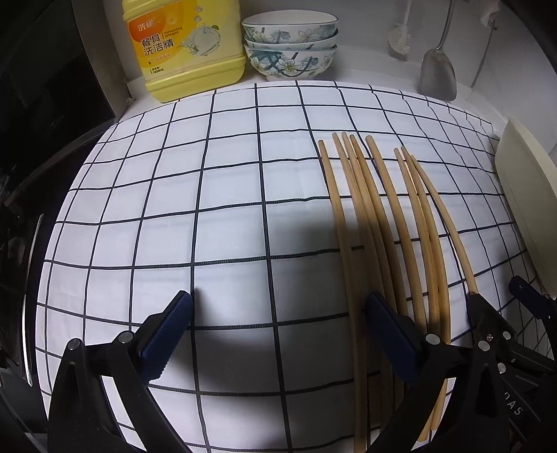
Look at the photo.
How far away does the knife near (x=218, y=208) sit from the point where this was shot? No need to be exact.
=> not in view
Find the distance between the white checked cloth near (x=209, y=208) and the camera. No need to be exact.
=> roughly 6 in
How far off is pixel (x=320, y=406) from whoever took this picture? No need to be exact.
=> roughly 3 in
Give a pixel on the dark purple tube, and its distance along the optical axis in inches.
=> no dark purple tube in this image
